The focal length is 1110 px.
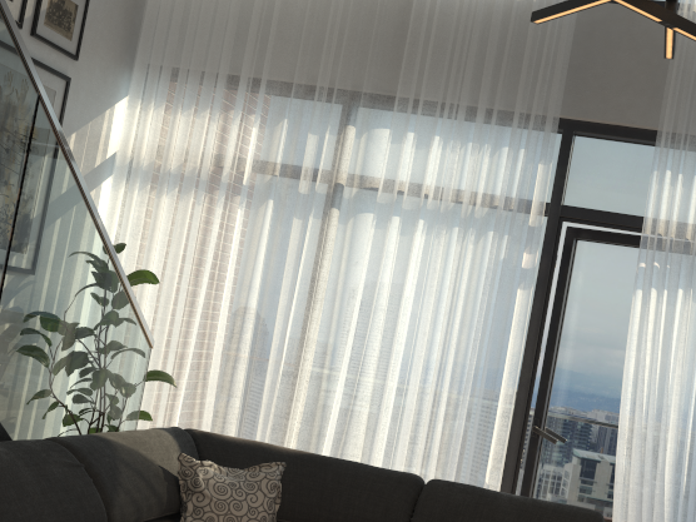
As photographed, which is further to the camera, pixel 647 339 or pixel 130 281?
pixel 130 281

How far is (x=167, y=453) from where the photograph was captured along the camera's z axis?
151 inches

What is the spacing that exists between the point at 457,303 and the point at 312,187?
99 centimetres

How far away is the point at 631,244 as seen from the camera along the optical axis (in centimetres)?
565

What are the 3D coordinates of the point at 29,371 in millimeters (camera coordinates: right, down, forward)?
(-989, 345, 3528)

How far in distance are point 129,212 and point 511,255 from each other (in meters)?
2.05

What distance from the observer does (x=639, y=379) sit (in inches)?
200

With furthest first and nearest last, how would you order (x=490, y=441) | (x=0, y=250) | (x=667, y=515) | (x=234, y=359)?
1. (x=234, y=359)
2. (x=490, y=441)
3. (x=667, y=515)
4. (x=0, y=250)

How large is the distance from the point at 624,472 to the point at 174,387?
7.83 feet

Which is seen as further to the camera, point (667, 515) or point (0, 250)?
point (667, 515)

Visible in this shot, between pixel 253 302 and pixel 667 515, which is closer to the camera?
pixel 667 515

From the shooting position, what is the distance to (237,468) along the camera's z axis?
388cm

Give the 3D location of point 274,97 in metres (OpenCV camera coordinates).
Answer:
(-0.37, -0.85, 5.82)

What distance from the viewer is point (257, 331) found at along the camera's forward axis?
18.8 ft

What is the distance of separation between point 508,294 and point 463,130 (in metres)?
0.86

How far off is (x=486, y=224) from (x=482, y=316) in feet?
1.58

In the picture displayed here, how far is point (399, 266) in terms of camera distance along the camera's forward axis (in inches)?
218

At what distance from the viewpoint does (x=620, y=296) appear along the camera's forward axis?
5683 mm

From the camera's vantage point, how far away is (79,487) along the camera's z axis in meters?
3.17

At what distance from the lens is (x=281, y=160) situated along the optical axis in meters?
5.79

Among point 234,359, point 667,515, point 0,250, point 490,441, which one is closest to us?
point 0,250

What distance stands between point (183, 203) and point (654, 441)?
2680 mm

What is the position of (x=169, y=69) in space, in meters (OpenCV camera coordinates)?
(-0.94, -1.01, 6.02)
